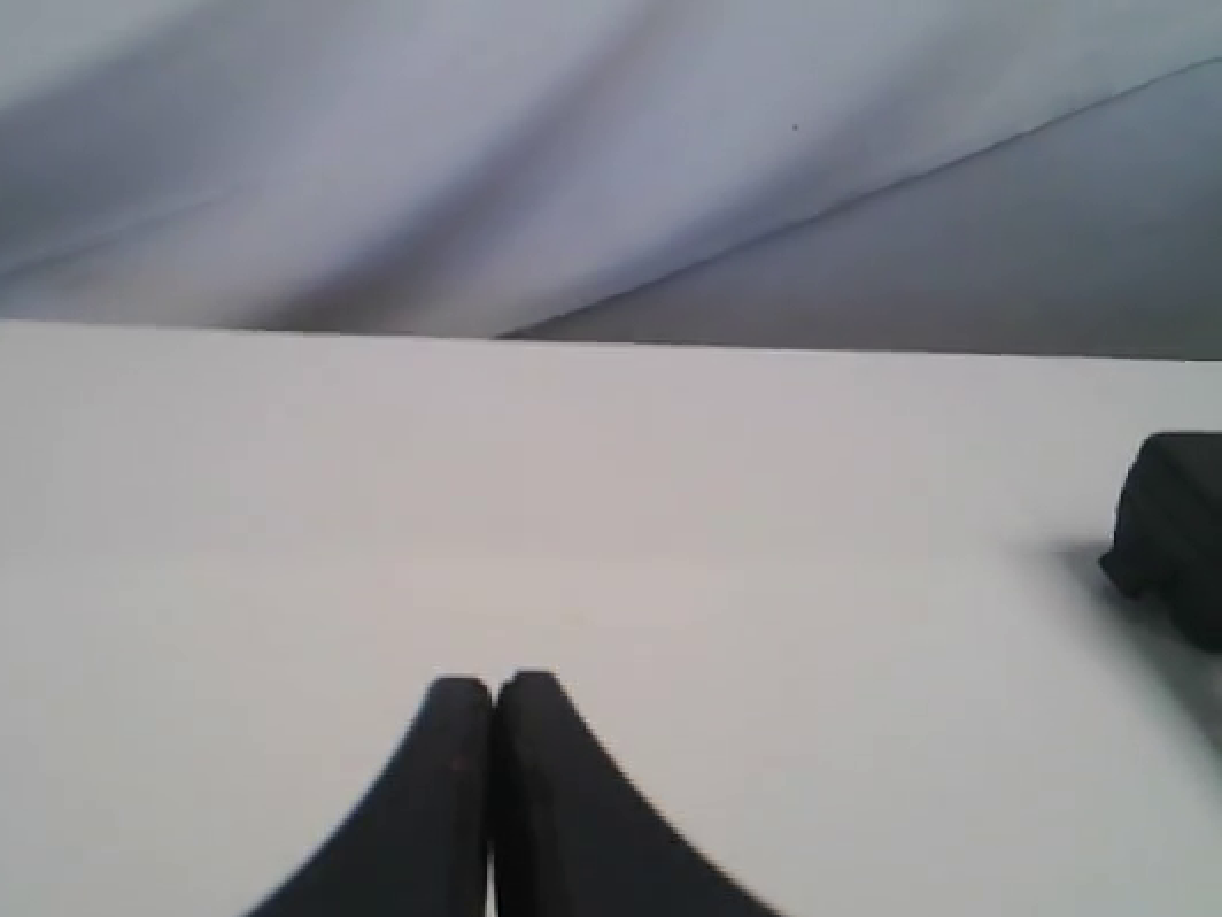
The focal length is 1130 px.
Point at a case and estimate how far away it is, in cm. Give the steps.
Pixel: (1174, 529)
Edge pixels: (1159, 435), (1159, 610)
Apparent size = 610 − 435 = 175 px
Real size ≈ 7.2 cm
Depth = focal length × real size ÷ apparent size = 1130 × 7.2 ÷ 175 = 46.5 cm
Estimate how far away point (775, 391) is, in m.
0.634
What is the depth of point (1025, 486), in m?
0.545
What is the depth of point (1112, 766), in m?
0.386
